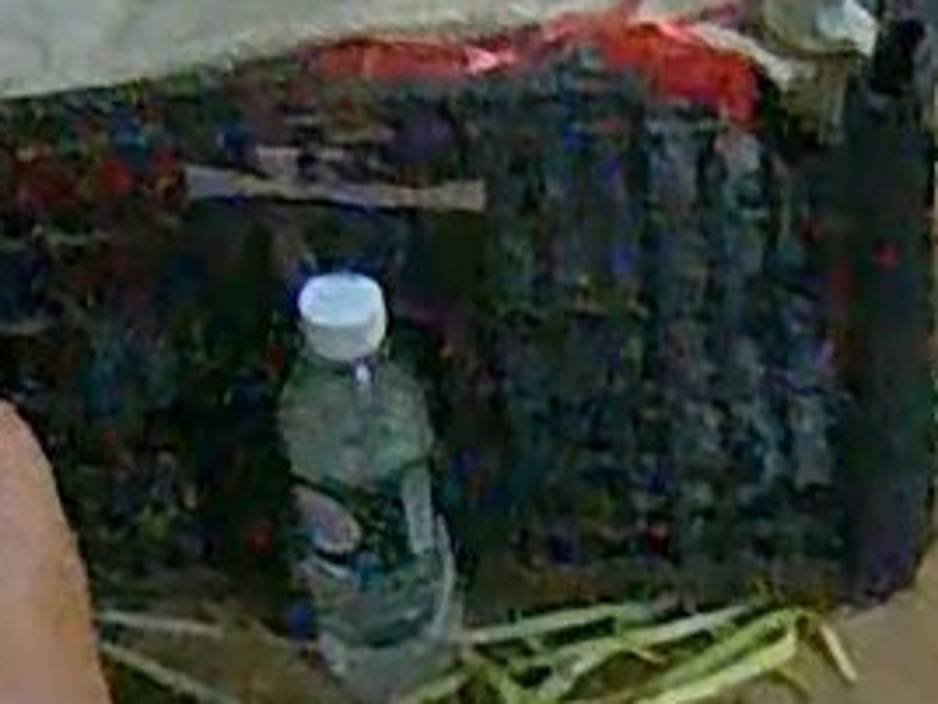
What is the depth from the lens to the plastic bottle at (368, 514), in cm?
81.1
